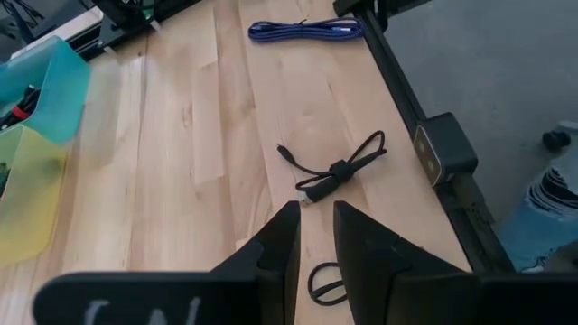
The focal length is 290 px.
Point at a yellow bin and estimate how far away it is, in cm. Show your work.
Position in the image: (32, 157)
Edges: (32, 130), (32, 255)
Span in pixels = 255 - 130 = 125 px
True span ≈ 17.7 cm
Distance from the camera = focal length * true span / span in pixels = 290 * 17.7 / 125 = 41.1 cm
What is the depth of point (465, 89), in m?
1.123
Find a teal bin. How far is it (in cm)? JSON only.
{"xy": [51, 63], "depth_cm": 46.9}
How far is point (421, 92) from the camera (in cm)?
118.0
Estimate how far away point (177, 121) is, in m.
0.404
